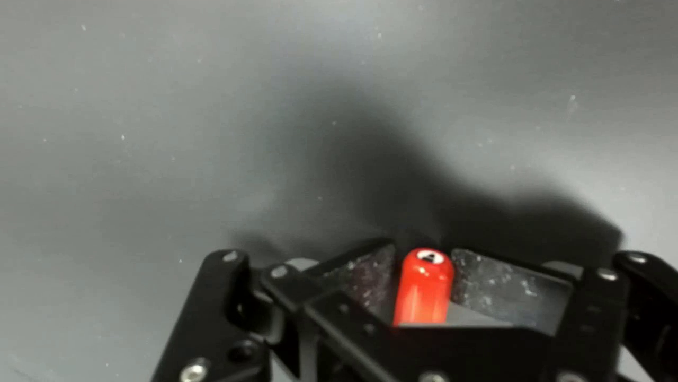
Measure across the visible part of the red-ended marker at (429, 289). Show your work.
True span ~ 1.8 cm
Opposite edges: (399, 285), (451, 293)
Apparent span = sqrt((451 - 399)**2 + (293 - 285)**2) = 53 px
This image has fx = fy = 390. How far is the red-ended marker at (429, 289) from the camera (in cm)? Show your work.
Distance = focal length * true span / apparent span = 390 * 1.8 / 53 = 13.2 cm
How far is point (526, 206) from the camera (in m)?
0.137
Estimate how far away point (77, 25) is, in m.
0.133
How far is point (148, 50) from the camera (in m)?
0.133
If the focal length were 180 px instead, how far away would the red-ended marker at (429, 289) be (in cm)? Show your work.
Distance = focal length * true span / apparent span = 180 * 1.8 / 53 = 6.1 cm
